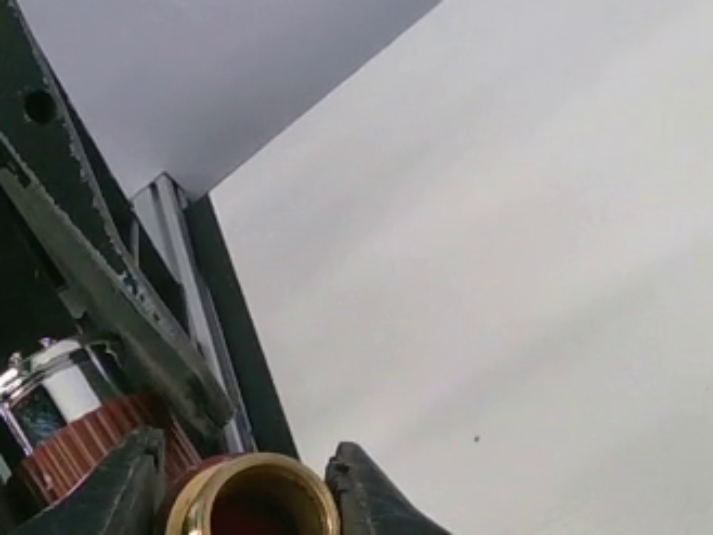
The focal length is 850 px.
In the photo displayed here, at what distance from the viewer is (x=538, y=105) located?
56.8 cm

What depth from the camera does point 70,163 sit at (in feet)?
0.595

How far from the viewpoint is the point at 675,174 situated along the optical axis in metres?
0.483

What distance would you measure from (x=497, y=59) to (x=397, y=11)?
6.53 inches

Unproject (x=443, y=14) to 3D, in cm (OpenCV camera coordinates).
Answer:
(6.4, -19.1, 67.8)

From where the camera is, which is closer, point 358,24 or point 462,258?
point 462,258

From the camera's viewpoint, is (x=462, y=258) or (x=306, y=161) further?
(x=306, y=161)

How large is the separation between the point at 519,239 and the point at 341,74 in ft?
1.041

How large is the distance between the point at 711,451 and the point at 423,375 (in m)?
0.162

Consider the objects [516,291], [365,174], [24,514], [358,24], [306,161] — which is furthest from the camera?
[358,24]

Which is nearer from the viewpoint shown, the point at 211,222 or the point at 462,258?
the point at 462,258

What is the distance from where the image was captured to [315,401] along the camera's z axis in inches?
20.88

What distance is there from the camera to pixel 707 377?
409mm

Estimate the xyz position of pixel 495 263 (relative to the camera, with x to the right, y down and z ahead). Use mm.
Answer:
(80, -1, 514)

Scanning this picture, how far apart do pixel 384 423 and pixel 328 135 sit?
0.269 meters

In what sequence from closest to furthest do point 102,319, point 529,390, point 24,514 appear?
point 24,514 < point 102,319 < point 529,390

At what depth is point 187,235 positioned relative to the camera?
71.5 centimetres

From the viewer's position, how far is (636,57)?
54.5cm

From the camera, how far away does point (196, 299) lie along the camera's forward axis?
641 millimetres

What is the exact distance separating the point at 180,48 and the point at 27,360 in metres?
0.583

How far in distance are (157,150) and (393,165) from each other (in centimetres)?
25.2

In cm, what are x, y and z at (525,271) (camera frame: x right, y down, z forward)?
(9.5, 0.4, 49.9)

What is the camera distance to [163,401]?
0.548 feet
